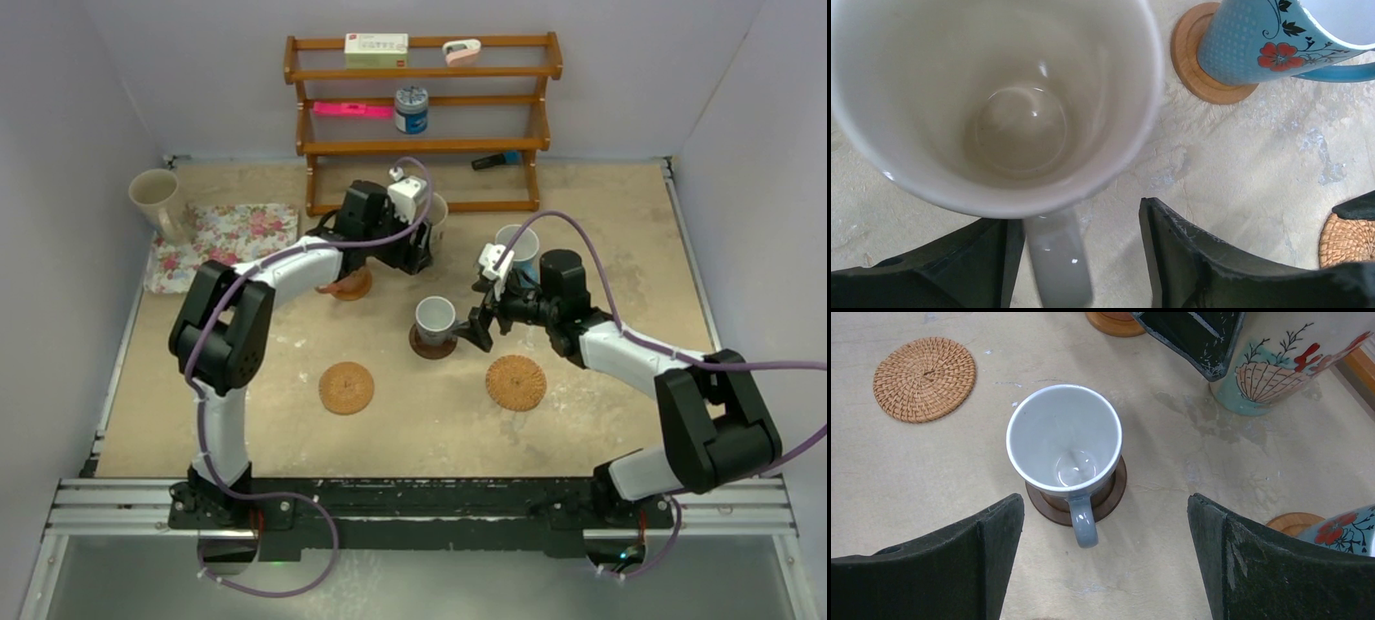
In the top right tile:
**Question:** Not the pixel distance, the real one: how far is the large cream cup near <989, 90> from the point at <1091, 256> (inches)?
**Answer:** About 5.3 in apart.

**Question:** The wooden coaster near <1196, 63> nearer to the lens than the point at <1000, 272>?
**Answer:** Nope.

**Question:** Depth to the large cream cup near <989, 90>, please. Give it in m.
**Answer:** The camera is 0.188 m from the large cream cup near <989, 90>.

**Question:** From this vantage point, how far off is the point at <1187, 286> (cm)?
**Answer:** 8.0 cm from the camera.

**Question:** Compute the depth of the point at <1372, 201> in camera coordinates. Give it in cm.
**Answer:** It's about 14.4 cm away.

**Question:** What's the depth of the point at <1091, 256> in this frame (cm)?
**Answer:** It's roughly 21.8 cm from the lens.

